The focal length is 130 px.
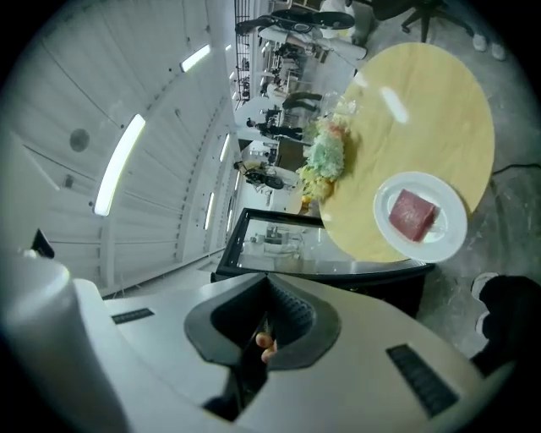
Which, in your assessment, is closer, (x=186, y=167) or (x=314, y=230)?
(x=314, y=230)

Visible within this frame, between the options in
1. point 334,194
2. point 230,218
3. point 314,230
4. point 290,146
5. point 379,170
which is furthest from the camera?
point 230,218

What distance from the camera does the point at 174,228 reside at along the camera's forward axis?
2592mm

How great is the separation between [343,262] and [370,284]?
0.114 metres

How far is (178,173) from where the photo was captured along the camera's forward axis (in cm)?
244.6

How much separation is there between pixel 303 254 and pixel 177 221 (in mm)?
3248

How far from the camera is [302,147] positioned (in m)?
2.607

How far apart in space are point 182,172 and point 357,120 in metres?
3.297

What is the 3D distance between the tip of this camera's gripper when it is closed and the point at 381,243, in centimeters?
24.3

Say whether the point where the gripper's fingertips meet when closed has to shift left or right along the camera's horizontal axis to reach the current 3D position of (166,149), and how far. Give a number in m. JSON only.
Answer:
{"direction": "left", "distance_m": 1.943}

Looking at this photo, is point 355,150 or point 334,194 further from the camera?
point 334,194

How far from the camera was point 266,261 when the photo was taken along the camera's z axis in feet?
1.168

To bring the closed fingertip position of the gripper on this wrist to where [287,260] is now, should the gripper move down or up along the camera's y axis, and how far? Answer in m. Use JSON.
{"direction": "down", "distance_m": 0.092}

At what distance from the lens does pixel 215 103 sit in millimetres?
3020

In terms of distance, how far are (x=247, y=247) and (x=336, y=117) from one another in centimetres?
60.1

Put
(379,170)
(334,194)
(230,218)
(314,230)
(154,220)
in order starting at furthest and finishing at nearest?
1. (230,218)
2. (154,220)
3. (314,230)
4. (334,194)
5. (379,170)

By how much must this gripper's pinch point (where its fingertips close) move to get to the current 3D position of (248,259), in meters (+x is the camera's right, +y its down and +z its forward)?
(-0.052, 0.078, 0.246)

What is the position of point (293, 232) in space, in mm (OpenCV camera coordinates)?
(105, 80, 541)

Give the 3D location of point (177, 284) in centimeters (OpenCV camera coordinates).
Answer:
(-177.2, 136.5, 195.0)

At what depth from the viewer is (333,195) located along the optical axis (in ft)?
1.381

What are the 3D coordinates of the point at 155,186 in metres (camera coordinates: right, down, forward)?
(-2.061, -0.488, 1.823)

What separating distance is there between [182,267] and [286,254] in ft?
11.836

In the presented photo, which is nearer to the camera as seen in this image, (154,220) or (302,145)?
(154,220)

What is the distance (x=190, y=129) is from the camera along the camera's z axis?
241.4cm

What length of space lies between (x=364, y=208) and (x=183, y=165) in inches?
132.35

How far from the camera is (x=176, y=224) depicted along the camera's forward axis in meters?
2.644

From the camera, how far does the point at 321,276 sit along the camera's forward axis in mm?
316
